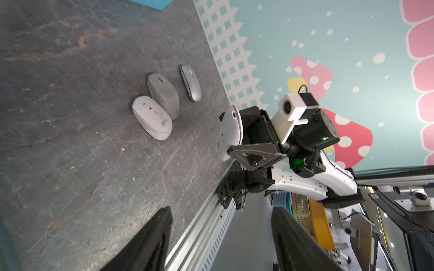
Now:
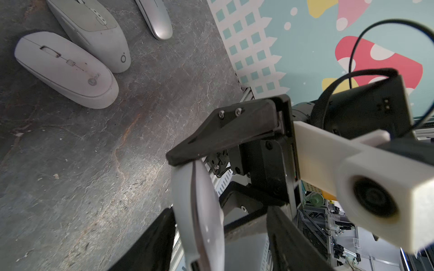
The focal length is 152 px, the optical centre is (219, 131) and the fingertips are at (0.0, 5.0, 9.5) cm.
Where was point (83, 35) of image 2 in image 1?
[162, 98]
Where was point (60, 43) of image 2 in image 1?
[151, 102]
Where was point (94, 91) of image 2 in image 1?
[163, 129]
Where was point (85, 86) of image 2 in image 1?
[159, 126]
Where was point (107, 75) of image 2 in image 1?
[169, 120]
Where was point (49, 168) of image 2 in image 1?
[131, 173]
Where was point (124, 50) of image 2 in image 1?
[178, 107]
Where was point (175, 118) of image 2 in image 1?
[198, 154]
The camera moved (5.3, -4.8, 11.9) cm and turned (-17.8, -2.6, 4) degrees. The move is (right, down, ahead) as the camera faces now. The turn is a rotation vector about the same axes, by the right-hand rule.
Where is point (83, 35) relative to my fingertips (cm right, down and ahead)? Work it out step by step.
Same point in image 1: (162, 98)
Lens distortion: small
Without the rotation = (162, 98) rotated by (17.8, 2.6, -4) degrees = (159, 49)
Disparity in x = 159 - 83 = 76 px
Pixels from centre = 159 - 219 = -60 px
Depth = (focal length · move right - pixels from centre · move ahead) / disparity = (152 · 5.3 - (-60) · 11.9) / 76 = (805.6 - (-714)) / 76 = 1519.6 / 76 = 20.0 cm
Right of the camera ≈ -17.9 cm
Down from the camera ≈ -11.9 cm
Offset = (right, down, depth) - fingertips = (-17.9, -11.9, 20.0) - (0.0, 5.0, 9.5) = (-17.9, -16.9, 10.5) cm
Would the fingertips close on that exact spot? no
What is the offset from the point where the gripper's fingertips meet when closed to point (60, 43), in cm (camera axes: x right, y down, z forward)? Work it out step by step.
Same point in image 1: (151, 102)
Lens distortion: small
Without the rotation = (151, 102) rotated by (17.8, 2.6, -4) degrees = (148, 55)
Disparity in x = 148 - 60 = 88 px
Pixels from centre = 148 - 219 = -71 px
Depth = (focal length · move right - pixels from centre · move ahead) / disparity = (152 · 5.3 - (-71) · 11.9) / 88 = (805.6 - (-844.9)) / 88 = 1650.5 / 88 = 18.8 cm
Right of the camera ≈ -19.7 cm
Down from the camera ≈ -10.2 cm
Offset = (right, down, depth) - fingertips = (-19.7, -10.2, 18.8) - (0.0, 5.0, 9.5) = (-19.7, -15.2, 9.3) cm
Would the fingertips close on that exact spot? no
